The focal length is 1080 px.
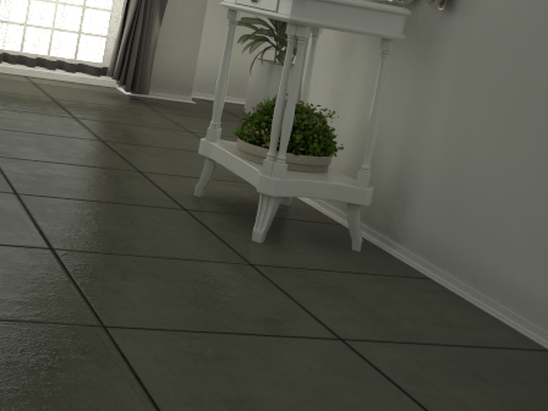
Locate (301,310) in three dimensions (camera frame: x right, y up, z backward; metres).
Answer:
(0.07, -0.26, -2.84)

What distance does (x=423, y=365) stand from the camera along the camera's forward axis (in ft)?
8.54

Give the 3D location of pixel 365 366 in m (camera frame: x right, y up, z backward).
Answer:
(0.20, -0.35, -2.52)

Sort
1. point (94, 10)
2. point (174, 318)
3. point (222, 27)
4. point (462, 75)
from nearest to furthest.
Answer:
1. point (174, 318)
2. point (462, 75)
3. point (94, 10)
4. point (222, 27)

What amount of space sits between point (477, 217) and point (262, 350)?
1.06m

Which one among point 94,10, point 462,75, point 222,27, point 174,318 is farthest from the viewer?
point 222,27

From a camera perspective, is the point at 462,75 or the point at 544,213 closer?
the point at 544,213

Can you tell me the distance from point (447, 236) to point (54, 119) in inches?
94.9

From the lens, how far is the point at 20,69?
21.8ft

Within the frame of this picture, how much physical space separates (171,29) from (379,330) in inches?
167

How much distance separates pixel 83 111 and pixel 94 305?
125 inches

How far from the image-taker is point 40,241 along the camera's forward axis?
300cm

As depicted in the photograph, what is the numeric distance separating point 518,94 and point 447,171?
405mm

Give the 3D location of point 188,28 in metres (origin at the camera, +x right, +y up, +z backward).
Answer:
(-0.53, 1.10, -6.74)

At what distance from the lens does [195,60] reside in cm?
680

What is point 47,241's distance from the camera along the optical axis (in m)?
3.01

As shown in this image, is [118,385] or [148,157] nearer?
[118,385]

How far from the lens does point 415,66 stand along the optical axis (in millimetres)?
3651

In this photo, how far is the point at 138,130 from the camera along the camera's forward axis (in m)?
5.31

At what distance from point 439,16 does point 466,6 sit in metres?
0.15

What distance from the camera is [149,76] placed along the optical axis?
6.52m

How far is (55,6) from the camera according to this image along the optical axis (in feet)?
20.8
